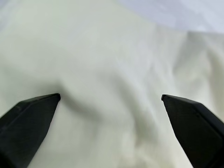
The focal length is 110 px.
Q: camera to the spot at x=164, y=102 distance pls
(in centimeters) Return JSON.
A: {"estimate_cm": 9.5}
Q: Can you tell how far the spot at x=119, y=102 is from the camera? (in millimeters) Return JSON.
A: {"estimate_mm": 108}
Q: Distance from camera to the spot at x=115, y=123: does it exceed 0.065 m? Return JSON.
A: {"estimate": true}
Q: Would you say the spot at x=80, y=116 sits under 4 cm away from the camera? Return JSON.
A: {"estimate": false}
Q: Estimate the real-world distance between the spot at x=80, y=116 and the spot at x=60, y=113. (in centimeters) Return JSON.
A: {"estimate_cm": 1.7}
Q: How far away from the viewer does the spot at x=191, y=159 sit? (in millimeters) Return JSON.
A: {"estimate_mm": 65}
